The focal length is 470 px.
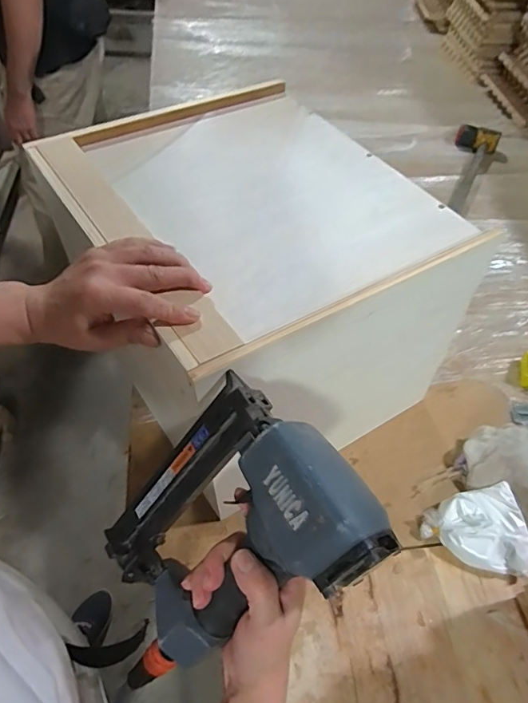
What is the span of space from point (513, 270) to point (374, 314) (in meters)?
0.569

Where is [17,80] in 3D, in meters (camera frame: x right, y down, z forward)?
(-0.611, -0.655, 1.324)

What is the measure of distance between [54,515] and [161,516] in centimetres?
115.9

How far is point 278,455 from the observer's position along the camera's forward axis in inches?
11.25

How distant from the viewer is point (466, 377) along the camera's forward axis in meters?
0.702

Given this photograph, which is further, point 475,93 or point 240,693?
point 475,93

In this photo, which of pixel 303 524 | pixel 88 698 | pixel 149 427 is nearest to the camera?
pixel 303 524

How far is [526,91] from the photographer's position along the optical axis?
4.092 ft

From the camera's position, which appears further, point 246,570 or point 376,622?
point 376,622

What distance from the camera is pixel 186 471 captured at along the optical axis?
0.363m

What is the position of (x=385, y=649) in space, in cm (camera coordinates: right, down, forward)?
(12.9, 31.8, 44.6)

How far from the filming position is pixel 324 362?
0.450m

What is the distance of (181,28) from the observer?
153.6cm

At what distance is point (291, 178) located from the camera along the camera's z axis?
22.13 inches

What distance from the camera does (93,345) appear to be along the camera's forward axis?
0.404 m

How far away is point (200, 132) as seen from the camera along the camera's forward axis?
0.619 m

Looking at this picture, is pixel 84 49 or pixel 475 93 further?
pixel 84 49

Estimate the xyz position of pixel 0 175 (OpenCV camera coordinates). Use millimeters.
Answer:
(-1085, -696, 2136)

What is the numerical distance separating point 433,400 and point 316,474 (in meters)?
0.457

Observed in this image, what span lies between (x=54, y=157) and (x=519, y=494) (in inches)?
25.57

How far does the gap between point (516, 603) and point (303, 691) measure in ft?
0.854

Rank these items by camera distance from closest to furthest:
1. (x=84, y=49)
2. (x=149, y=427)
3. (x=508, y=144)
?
(x=149, y=427), (x=508, y=144), (x=84, y=49)

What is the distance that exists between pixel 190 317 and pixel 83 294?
8.1 cm
